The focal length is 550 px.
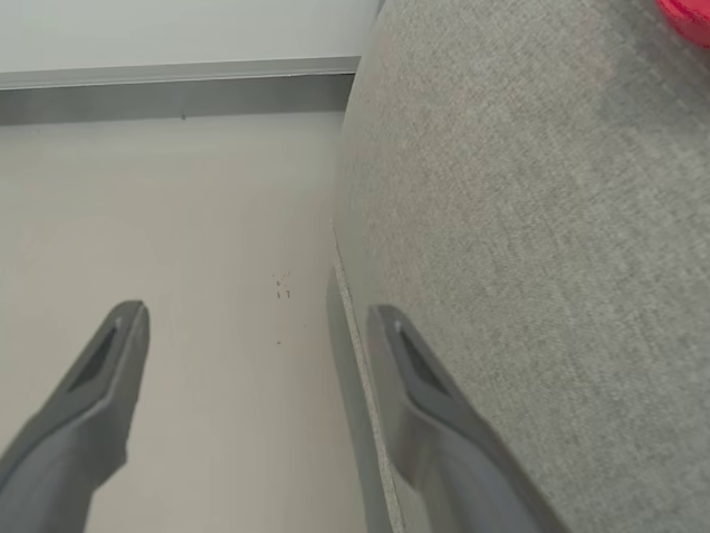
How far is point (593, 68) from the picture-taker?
6.76 inches

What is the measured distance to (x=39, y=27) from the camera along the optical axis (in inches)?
18.99

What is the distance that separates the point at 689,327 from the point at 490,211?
0.222 feet

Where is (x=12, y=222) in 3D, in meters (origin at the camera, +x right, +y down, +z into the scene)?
(-0.335, -0.044, 0.485)

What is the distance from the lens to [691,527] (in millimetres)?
123

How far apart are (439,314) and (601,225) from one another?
0.07 m

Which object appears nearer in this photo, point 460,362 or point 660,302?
point 660,302

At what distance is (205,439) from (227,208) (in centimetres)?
23.7

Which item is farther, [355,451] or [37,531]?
[355,451]

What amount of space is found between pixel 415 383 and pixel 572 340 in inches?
3.05

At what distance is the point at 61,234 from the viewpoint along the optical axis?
485 mm

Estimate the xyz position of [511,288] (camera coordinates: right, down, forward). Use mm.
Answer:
(45, 7, 174)

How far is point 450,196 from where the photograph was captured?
8.14 inches

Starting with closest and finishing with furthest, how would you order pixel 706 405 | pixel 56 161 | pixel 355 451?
pixel 706 405, pixel 355 451, pixel 56 161

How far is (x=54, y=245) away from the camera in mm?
476

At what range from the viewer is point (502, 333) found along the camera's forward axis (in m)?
0.17

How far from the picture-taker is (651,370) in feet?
0.45

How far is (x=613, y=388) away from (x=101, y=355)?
0.12 m

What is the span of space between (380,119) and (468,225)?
0.10 metres

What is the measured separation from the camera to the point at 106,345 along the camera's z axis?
0.296 feet

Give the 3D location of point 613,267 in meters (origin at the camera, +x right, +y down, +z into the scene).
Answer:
(0.062, 0.000, 0.150)

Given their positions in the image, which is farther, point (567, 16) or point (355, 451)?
point (355, 451)

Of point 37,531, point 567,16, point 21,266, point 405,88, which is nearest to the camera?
point 37,531
